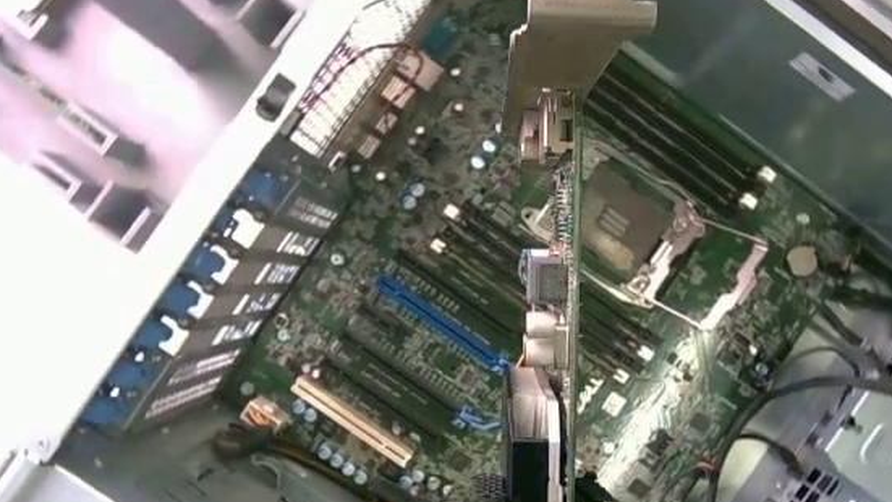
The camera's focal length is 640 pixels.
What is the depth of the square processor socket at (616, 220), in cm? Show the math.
Actual size ≈ 4.7 cm
Edge pixels: (595, 253), (636, 191)
Size in pixels = sqrt((636 - 595)^2 + (253 - 191)^2) = 74 px
Depth = focal length * actual size / size in pixels = 640 * 4.7 / 74 = 40.6 cm
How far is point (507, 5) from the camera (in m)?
0.402
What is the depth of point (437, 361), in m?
0.407
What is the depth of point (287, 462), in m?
0.391
